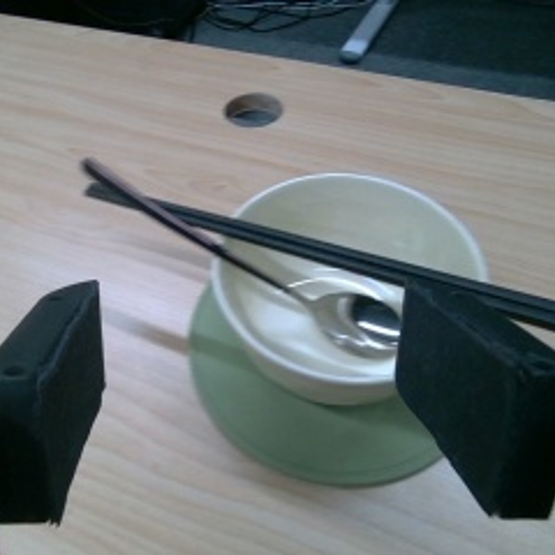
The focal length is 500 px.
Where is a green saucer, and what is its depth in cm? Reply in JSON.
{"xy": [338, 445], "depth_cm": 24.4}
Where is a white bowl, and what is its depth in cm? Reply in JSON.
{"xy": [361, 213], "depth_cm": 27.1}
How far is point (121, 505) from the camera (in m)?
0.241
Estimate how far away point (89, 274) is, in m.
0.330
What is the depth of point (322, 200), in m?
0.270
